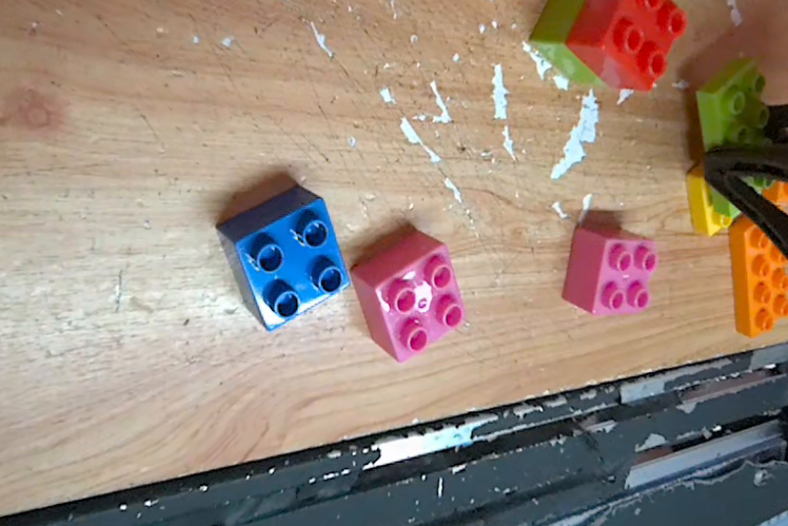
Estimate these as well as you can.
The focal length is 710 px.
Prompt: Does the pink brick at <404, 280> measure less than 88 mm from side to side?
A) Yes
B) No
Response: A)

Prompt: If I'm looking through this camera, how far away is the pink brick at <404, 280>?
A) 497 mm
B) 2007 mm
C) 999 mm
D) 247 mm
Response: D)

Prompt: What's the z-distance of the blue brick at <283, 250> from the camera?
A) 219 mm
B) 319 mm
C) 151 mm
Response: A)

Prompt: What gripper opening do I need for the blue brick at <283, 250>?
A) 33 mm
B) 18 mm
C) 63 mm
Response: A)

